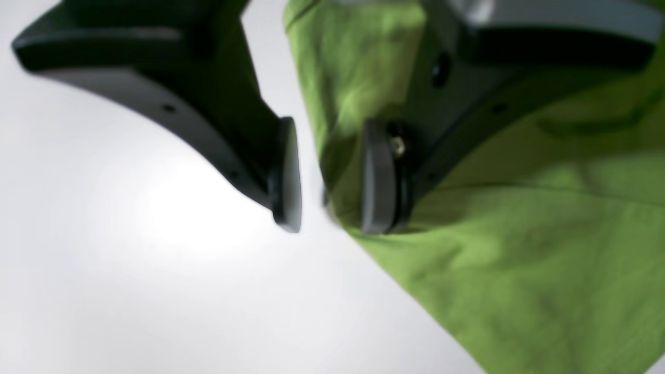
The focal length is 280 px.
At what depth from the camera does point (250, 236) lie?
0.127 m

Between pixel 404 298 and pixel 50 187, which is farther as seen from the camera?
pixel 50 187

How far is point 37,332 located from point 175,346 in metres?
0.090

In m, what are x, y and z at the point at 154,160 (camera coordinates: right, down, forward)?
(-0.088, -0.014, 0.139)

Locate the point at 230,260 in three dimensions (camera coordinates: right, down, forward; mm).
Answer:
(-47, 33, 128)

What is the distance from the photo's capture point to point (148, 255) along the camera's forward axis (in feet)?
0.445

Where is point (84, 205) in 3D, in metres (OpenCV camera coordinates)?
(-0.128, 0.009, 0.145)

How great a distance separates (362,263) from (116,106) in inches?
5.82

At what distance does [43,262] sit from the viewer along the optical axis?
5.81 inches

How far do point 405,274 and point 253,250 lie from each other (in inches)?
2.66

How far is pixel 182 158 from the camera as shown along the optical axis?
136mm

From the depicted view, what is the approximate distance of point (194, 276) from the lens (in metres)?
0.130

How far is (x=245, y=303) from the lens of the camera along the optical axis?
0.410ft

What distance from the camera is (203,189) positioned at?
5.23 inches

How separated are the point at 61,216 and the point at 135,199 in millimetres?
48

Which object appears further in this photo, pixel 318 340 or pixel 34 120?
pixel 34 120

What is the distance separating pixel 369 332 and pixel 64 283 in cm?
15.7

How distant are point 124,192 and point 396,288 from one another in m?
0.139

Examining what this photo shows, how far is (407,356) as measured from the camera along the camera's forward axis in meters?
0.112

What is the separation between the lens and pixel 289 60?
129 millimetres

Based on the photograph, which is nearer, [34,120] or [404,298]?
[404,298]
